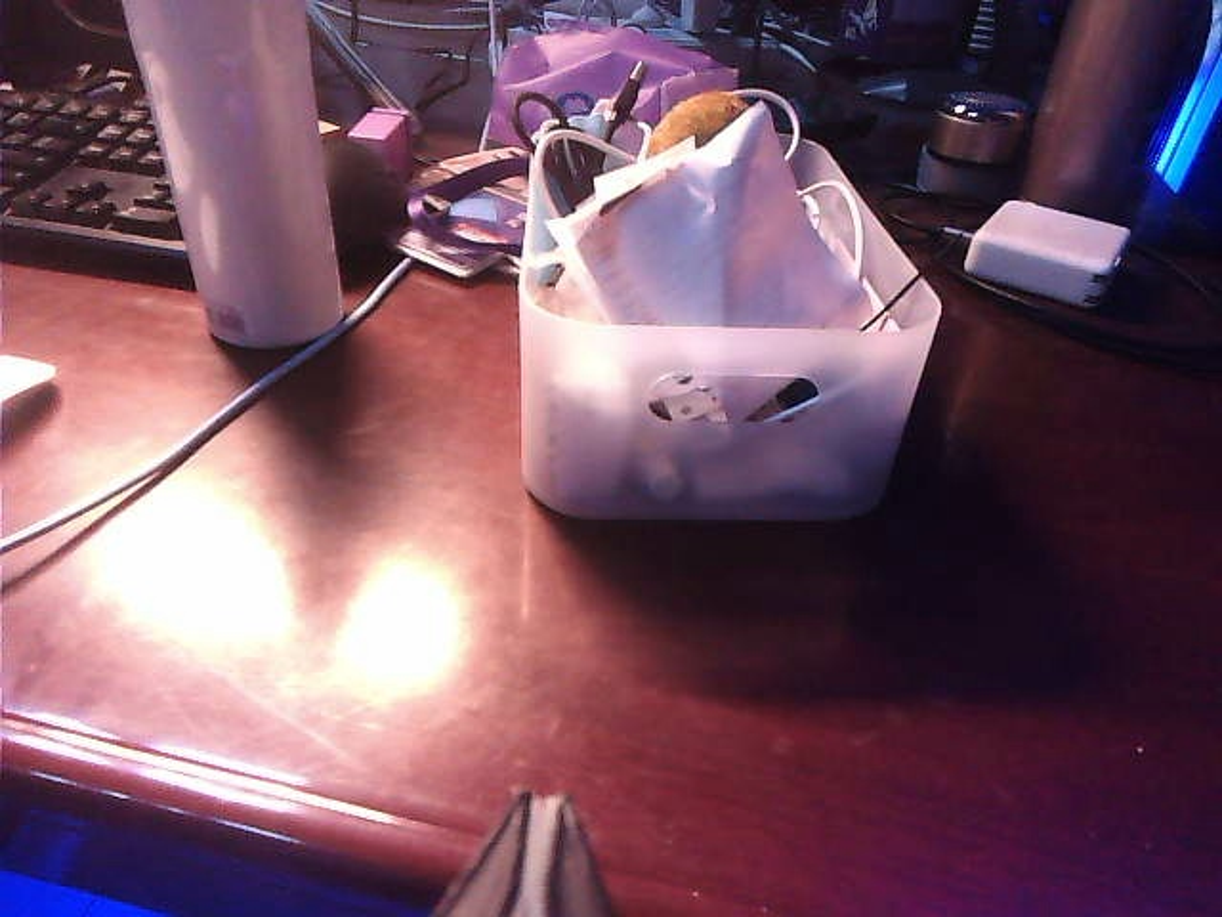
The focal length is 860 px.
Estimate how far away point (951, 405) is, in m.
0.414
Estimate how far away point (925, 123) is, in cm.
80.1
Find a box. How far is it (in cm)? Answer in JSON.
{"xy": [652, 421], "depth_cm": 30.7}
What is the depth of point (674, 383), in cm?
29.7
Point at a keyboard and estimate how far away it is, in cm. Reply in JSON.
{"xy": [83, 167], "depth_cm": 51.8}
